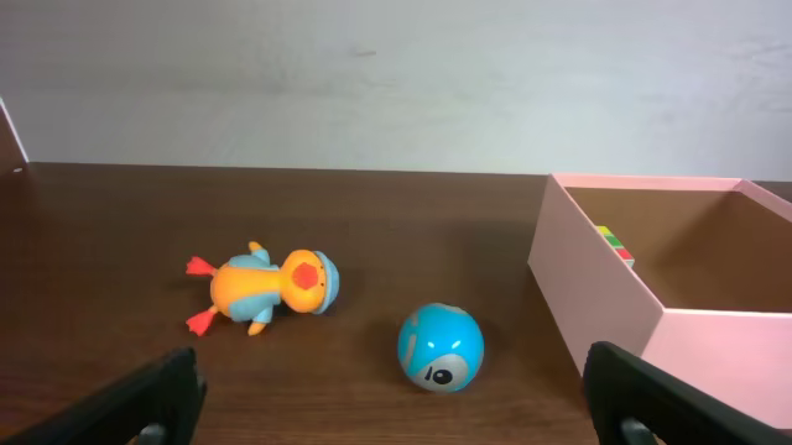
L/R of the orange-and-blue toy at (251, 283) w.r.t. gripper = left
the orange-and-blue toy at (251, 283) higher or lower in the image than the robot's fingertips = higher
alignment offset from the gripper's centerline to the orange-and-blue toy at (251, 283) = left 0.113 m, down 0.107 m
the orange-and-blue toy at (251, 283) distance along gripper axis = 0.188 m
